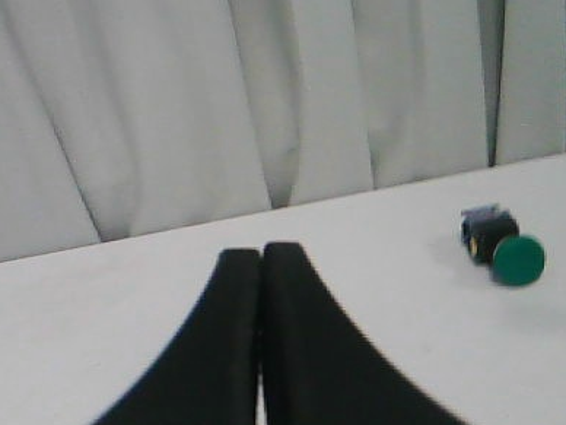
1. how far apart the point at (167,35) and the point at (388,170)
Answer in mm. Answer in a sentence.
I get 259 mm.
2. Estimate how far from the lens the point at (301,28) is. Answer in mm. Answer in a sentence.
It's 612 mm away.
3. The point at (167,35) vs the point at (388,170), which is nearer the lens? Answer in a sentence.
The point at (167,35) is nearer the lens.
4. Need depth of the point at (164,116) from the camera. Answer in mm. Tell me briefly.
About 636 mm.
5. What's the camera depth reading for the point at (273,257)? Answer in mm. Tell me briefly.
Estimated at 117 mm.
